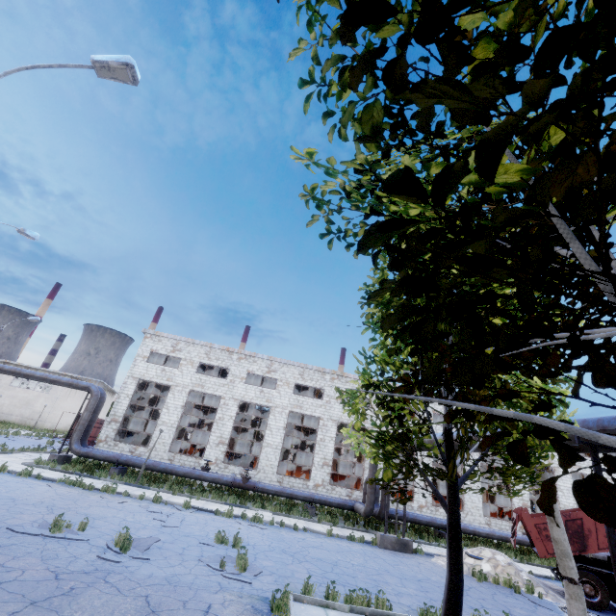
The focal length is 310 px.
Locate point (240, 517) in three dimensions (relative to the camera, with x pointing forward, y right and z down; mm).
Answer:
(15703, -3460, 10673)

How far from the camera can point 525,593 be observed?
42.1ft

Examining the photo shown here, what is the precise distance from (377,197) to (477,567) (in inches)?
737

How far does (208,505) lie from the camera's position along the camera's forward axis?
17406 mm

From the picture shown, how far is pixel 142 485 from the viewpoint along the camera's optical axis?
62.1 ft

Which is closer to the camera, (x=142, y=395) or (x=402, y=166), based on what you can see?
(x=402, y=166)

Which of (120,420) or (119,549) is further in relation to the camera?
(120,420)

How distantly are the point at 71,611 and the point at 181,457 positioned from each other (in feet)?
69.5

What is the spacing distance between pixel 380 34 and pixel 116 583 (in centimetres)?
1083

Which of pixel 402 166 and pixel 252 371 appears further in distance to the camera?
pixel 252 371

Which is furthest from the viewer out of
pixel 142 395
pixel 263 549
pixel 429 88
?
pixel 142 395

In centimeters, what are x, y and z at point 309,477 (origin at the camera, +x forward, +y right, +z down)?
(2581, 12, 1424)

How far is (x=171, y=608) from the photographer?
652 cm

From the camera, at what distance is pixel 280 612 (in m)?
7.29

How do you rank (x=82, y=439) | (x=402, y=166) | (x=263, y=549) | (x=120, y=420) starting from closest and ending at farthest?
1. (x=402, y=166)
2. (x=263, y=549)
3. (x=82, y=439)
4. (x=120, y=420)

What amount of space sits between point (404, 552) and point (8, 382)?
55.9 metres

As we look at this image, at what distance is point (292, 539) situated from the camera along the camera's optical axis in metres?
14.0

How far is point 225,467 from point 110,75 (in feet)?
85.2

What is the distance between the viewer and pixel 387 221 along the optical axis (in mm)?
1554

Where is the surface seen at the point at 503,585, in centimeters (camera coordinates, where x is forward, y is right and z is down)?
(1318, 838, 1188)

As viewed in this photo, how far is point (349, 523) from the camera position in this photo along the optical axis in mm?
19609

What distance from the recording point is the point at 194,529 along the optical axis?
1239 cm

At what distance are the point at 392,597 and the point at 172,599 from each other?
6.77 meters
